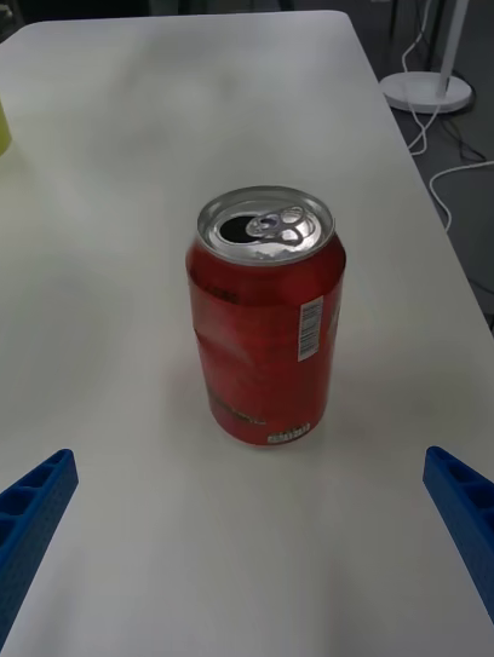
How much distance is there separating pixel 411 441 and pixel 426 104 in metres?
2.41

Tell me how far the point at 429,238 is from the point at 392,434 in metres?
0.19

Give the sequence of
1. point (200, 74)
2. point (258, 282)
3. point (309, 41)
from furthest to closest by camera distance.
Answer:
point (309, 41) → point (200, 74) → point (258, 282)

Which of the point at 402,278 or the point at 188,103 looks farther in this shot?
the point at 188,103

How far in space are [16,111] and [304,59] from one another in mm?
403

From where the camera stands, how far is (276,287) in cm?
17.3

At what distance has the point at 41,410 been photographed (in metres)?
0.28

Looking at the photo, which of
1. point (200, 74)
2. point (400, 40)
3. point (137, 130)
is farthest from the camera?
point (400, 40)

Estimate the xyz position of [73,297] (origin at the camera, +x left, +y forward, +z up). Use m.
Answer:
(0.127, 0.350, 0.023)

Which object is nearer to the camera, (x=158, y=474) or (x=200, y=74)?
(x=158, y=474)

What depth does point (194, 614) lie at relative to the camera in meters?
0.20

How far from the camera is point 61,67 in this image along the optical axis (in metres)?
0.72

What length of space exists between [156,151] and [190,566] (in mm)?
423

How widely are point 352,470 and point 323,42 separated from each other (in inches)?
28.22

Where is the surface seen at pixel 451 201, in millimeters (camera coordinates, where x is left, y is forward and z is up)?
(-757, 1745, 472)

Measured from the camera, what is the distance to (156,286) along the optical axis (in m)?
0.35

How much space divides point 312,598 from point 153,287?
0.760 ft

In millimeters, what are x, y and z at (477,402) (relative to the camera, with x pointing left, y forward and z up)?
(-131, 268, -42)

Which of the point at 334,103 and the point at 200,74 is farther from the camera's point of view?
the point at 200,74

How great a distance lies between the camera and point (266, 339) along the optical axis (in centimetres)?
18.8

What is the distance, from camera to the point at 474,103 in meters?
2.33

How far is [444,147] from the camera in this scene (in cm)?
203.7

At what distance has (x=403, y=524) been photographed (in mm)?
223
